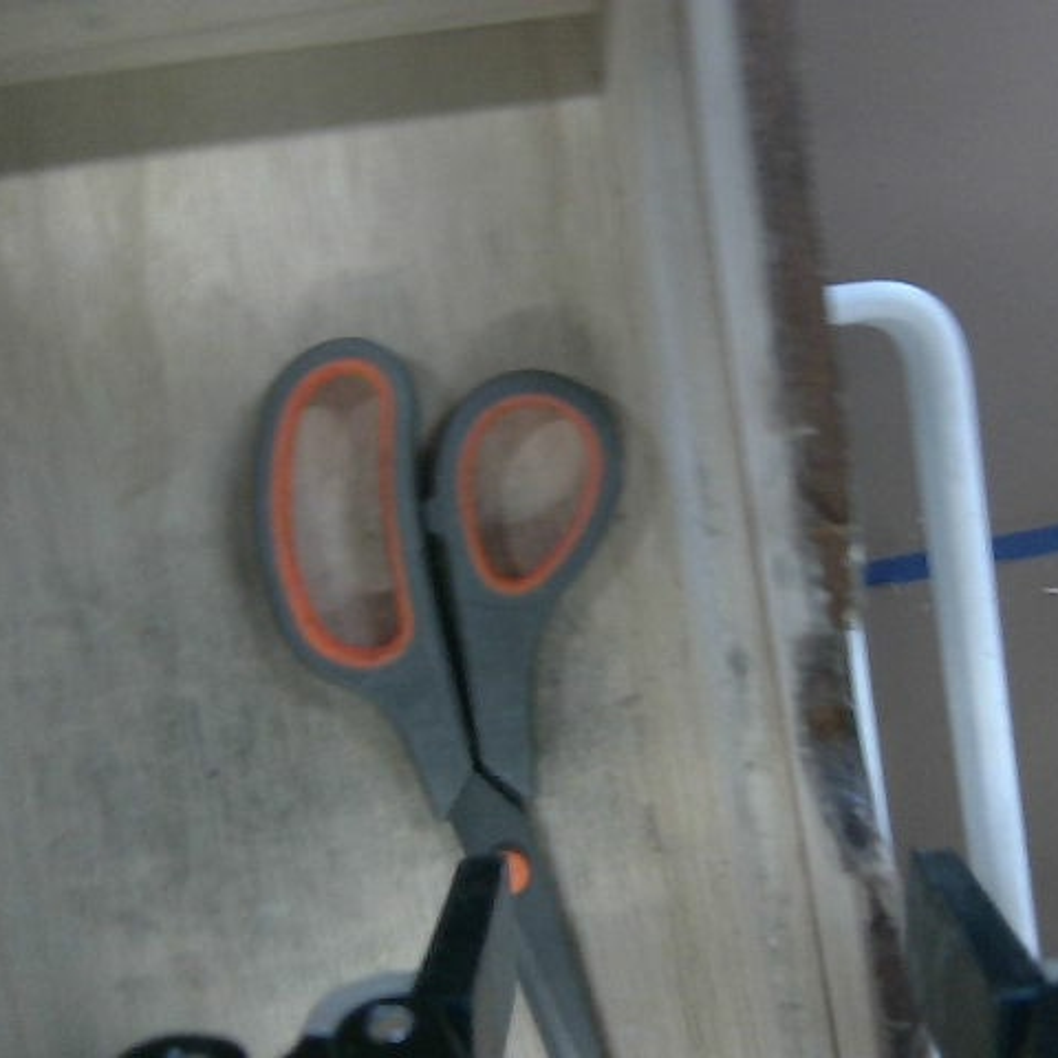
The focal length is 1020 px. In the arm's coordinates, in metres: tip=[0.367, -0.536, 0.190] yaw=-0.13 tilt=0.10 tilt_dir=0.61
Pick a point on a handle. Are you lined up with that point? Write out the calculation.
Handle: pixel (393, 660)
Where the gripper would land: (661, 771)
Error right in the picture ≈ -0.057 m
Error up in the picture ≈ 0.030 m
Picture right, in the arm's axes = (cos(yaw), sin(yaw)) = (cos(-0.13), sin(-0.13)) = (0.992, -0.130)
Picture up, in the arm's axes = (-sin(yaw), cos(yaw)) = (0.130, 0.992)
Move = error right × picture right + error up × picture up = -0.057 × (0.992, -0.130) + 0.030 × (0.130, 0.992) = (-0.053, 0.037) m
Goal = tip + move = (0.367, -0.536) + (-0.053, 0.037) = (0.314, -0.499) m
Length of the move = √((-0.053)² + 0.037²) = 0.065 m
Lined up (within 0.02 m)? 0.065 ≥ 0.02, so no
